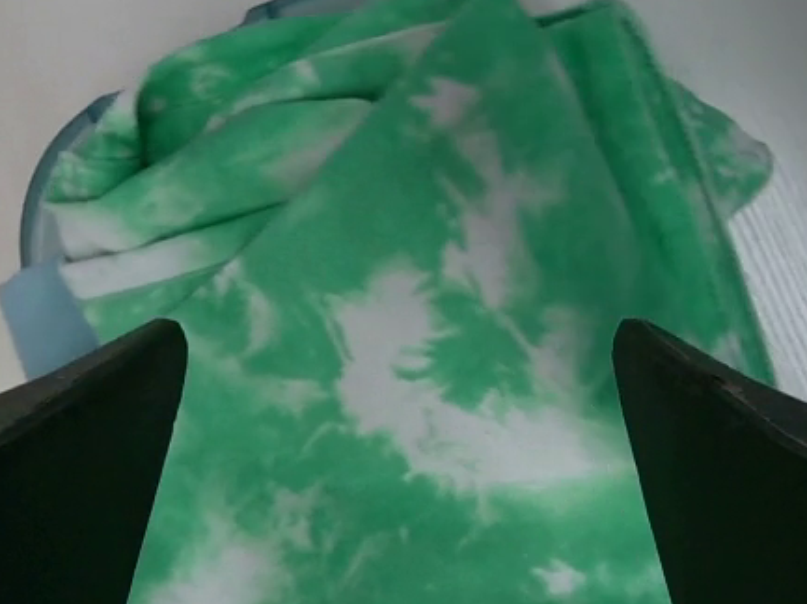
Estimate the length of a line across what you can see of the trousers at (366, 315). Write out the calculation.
Real size ≈ 30.9 cm
Opposite edges: (8, 315), (755, 315)
Size in pixels = 755 − 8 = 747 px
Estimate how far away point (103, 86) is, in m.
0.43
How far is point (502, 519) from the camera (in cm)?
25.8
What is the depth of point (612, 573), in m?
0.24
